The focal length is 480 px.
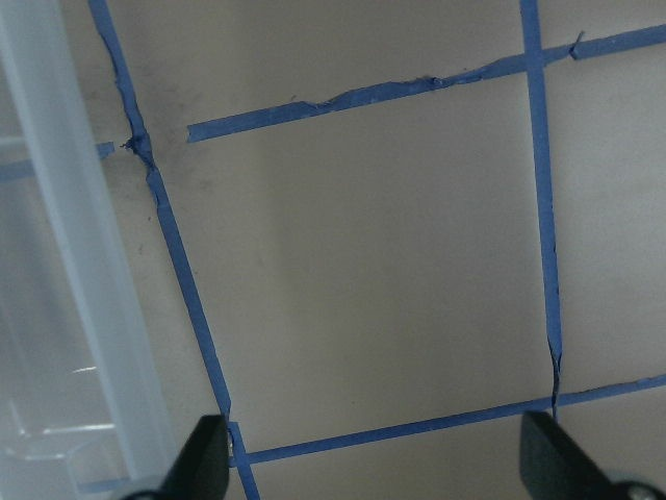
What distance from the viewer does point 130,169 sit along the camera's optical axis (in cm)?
29.7

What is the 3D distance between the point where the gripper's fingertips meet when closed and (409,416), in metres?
0.212

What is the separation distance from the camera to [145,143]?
0.959ft

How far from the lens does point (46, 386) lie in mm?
341

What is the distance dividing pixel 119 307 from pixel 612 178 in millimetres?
334

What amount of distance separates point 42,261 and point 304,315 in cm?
17.5

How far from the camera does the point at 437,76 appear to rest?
285mm

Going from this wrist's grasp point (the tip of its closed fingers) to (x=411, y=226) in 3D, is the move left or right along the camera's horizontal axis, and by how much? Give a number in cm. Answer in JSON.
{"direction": "right", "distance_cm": 3.6}

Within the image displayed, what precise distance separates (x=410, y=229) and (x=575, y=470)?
0.211 meters

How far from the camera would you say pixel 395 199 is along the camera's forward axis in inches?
12.09

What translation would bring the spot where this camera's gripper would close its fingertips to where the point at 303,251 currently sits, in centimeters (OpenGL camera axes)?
(-3.4, 5.7, -15.6)

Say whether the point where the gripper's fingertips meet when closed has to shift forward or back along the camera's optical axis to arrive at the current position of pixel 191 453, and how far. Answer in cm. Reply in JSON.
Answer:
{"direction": "back", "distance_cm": 3.9}

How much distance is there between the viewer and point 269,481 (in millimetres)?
371

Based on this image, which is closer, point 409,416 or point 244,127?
point 244,127

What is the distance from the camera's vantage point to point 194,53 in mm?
278

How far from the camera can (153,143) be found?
0.293 m

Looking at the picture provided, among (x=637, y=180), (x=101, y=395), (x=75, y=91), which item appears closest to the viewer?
(x=75, y=91)

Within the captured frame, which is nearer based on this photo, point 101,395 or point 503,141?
point 503,141

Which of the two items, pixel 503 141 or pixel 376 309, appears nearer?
pixel 503 141

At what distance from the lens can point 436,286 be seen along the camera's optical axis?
32.6 cm

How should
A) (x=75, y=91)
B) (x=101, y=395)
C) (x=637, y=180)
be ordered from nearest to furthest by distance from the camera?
(x=75, y=91) → (x=637, y=180) → (x=101, y=395)

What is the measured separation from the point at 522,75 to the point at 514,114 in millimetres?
22

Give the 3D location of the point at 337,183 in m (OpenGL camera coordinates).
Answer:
(-0.001, 0.040, -0.303)

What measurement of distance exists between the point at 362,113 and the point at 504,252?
0.131 metres

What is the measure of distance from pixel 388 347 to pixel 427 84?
0.578ft

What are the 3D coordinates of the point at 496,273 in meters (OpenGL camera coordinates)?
(0.106, -0.018, -0.324)

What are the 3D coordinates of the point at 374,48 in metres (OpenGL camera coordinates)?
(0.020, 0.115, -0.280)
